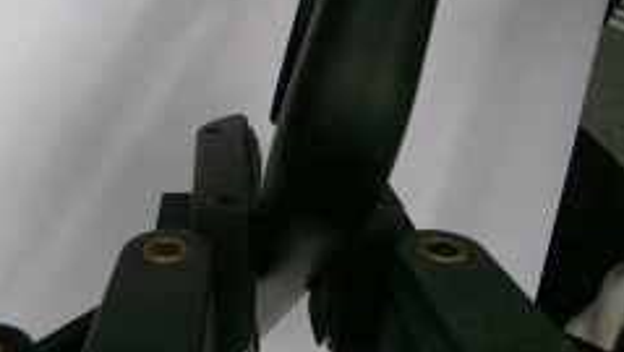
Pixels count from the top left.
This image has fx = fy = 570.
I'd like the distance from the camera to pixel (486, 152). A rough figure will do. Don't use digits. eleven inches
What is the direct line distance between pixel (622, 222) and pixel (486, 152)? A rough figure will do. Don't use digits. six inches
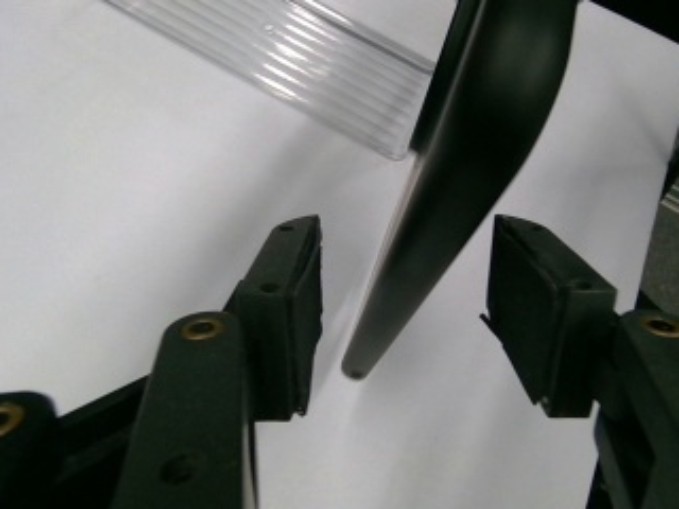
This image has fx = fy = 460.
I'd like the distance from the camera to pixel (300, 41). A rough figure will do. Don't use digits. twelve inches
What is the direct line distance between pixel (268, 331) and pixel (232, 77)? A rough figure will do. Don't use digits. ten inches
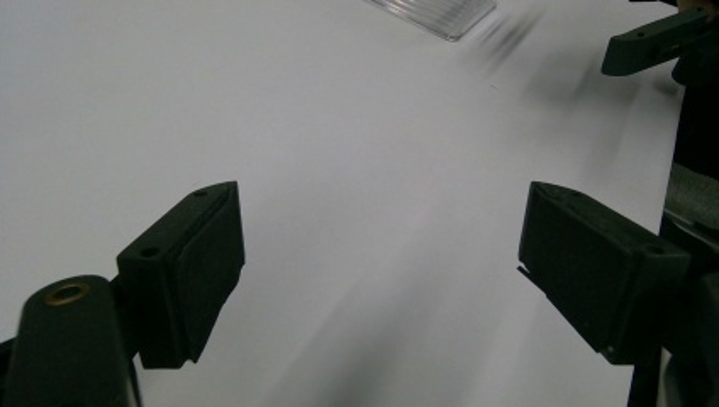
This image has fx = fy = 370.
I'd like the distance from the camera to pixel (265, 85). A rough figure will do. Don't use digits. nine inches
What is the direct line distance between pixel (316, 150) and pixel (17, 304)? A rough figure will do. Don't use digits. five inches
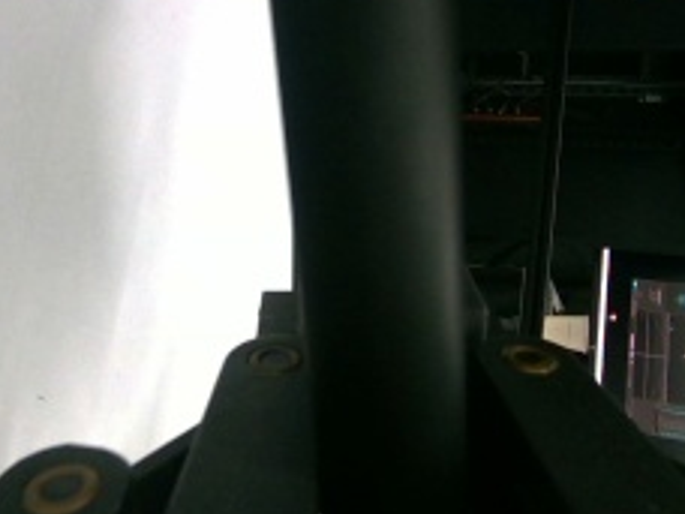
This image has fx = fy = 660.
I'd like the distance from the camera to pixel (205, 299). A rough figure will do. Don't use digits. nine inches
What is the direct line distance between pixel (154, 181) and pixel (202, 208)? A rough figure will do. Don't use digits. one inch
